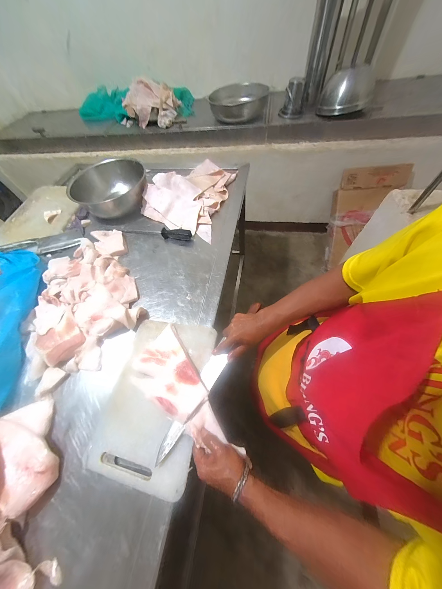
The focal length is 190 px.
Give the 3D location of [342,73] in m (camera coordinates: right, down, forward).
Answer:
(0.651, -1.180, 1.003)

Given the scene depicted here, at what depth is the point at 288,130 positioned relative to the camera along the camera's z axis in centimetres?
119.7

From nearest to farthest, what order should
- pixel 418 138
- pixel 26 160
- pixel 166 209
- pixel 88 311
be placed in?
pixel 88 311
pixel 166 209
pixel 418 138
pixel 26 160

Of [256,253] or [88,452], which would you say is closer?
[88,452]

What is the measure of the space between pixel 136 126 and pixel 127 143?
0.127 m

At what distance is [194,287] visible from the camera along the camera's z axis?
0.629 meters

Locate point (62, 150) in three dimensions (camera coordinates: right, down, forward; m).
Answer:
(-1.290, -1.173, 1.528)

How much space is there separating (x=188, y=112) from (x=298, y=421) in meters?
2.049

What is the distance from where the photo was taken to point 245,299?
4.766 feet

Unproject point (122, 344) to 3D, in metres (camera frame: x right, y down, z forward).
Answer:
(-0.290, 0.146, 0.553)

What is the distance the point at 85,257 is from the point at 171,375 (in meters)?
0.528

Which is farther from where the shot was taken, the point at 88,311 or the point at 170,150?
the point at 170,150

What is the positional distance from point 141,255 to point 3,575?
0.746m

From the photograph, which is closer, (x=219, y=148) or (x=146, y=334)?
(x=146, y=334)

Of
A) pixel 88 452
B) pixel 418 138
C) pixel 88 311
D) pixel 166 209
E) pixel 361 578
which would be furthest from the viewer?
pixel 418 138

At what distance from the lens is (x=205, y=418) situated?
405mm

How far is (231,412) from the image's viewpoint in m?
1.045

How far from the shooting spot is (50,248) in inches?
30.22

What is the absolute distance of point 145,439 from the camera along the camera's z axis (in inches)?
16.06

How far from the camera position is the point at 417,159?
3.748 feet

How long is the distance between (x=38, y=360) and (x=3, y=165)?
2.150 meters

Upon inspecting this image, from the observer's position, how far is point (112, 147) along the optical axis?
4.693 ft

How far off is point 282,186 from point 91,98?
5.133 feet
